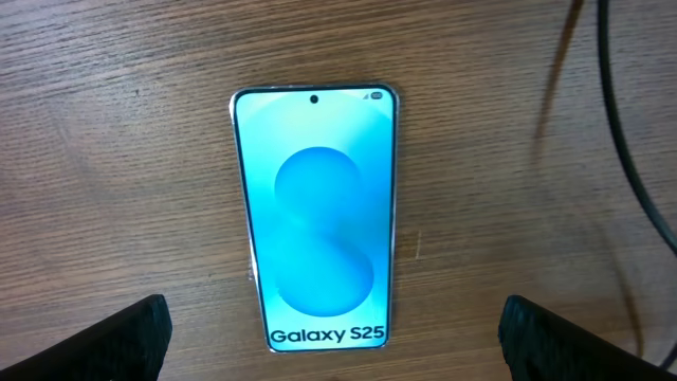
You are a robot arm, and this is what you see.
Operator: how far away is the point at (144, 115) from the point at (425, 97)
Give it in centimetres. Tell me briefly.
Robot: The Euclidean distance from the point at (425, 97) to the point at (144, 115) measures 12.7cm.
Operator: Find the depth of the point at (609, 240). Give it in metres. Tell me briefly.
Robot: The distance from the camera to the point at (609, 240) is 0.192m.
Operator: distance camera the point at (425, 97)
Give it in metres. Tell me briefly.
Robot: Along the camera's viewing axis, the point at (425, 97) is 0.156m out.
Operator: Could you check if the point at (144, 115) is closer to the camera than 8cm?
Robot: No
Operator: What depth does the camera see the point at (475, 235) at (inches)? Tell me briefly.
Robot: From where the picture was taken, the point at (475, 235) is about 7.3in away.
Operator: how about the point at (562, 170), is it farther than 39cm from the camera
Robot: No
